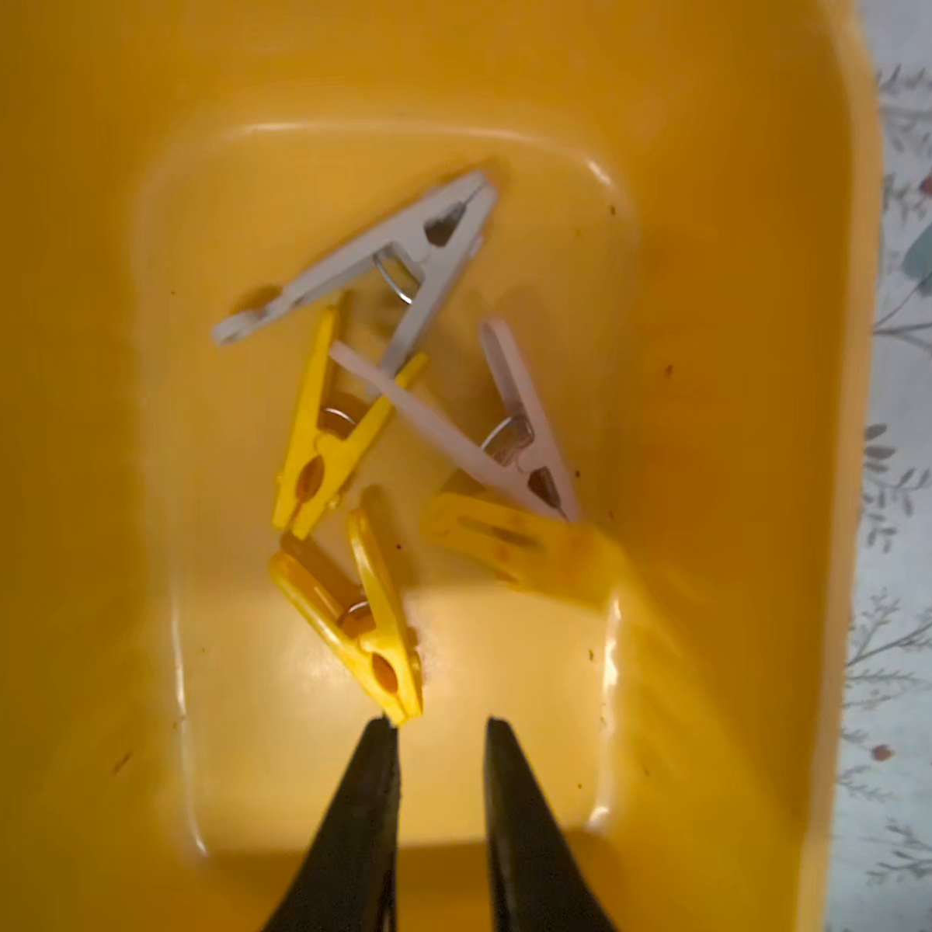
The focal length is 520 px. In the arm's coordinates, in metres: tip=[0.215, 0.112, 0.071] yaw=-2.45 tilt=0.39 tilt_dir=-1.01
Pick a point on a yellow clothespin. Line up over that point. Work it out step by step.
Yellow clothespin: pixel (322, 457)
Where the gripper would land: (430, 620)
Offset right in the image ≈ -0.030 m
Offset up in the image ≈ 0.047 m
Image right, in the arm's axes = (cos(yaw), sin(yaw)) = (cos(-2.45), sin(-2.45)) = (-0.770, -0.638)
Image up, in the arm's axes = (-sin(yaw), cos(yaw)) = (0.638, -0.770)
Move = offset right * image right + offset up * image up = -0.030 * (-0.770, -0.638) + 0.047 * (0.638, -0.770) = (0.053, -0.017) m
Goal = tip + move = (0.215, 0.112) + (0.053, -0.017) = (0.268, 0.095) m
Distance to move = sqrt(0.053^2 + (-0.017)^2) = 0.056 m
Lined up before moving (within 0.02 m)? 0.056 >= 0.02, so no
